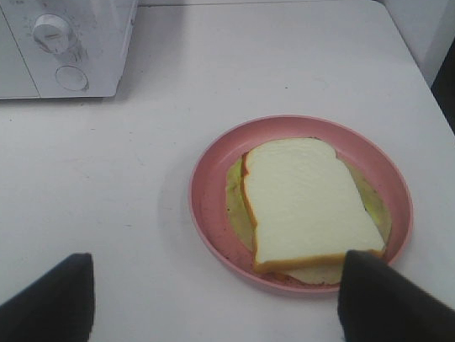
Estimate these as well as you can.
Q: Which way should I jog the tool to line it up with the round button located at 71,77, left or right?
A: Left.
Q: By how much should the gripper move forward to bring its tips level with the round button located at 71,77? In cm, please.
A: Approx. 41 cm.
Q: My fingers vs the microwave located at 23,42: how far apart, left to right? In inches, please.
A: 8 in left.
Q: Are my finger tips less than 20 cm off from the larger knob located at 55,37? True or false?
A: False.
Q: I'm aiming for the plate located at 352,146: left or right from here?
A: Right.
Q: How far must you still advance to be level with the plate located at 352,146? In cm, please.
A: Approx. 33 cm.
